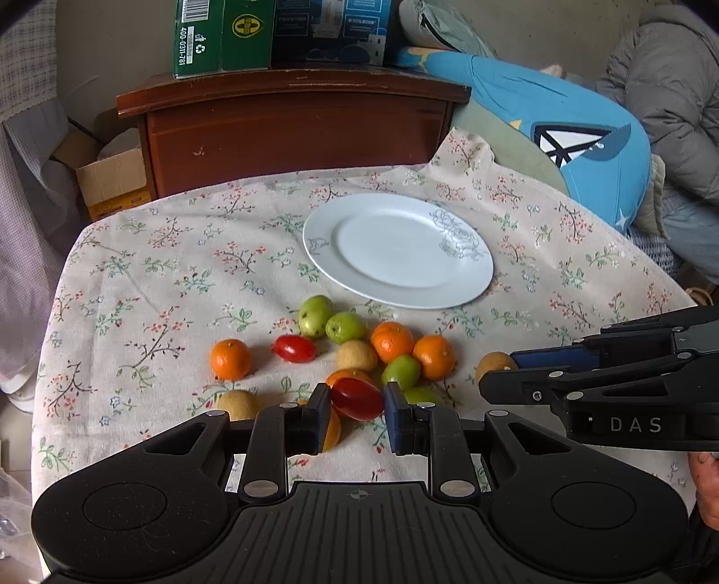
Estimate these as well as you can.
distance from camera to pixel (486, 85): 15 inches
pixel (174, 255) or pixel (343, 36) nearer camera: pixel (174, 255)
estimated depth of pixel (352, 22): 18 inches
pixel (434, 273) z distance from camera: 13 inches
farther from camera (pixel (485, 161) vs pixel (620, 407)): pixel (485, 161)
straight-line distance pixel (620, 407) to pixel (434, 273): 10 inches
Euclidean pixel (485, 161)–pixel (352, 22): 15 inches
